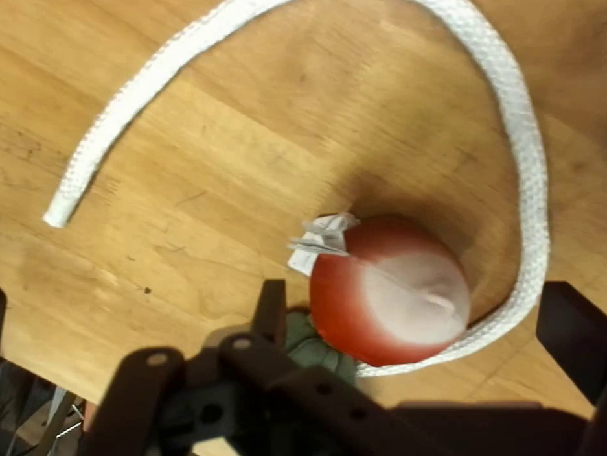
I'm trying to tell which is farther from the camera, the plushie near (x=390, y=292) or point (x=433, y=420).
The plushie near (x=390, y=292)
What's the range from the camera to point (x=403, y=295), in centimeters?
Approximately 21.8 cm
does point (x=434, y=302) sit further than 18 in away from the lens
Nope
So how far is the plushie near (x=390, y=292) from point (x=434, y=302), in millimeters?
Approximately 21 mm
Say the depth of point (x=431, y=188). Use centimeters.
Approximately 25.1 cm
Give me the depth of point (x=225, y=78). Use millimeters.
Approximately 250 mm
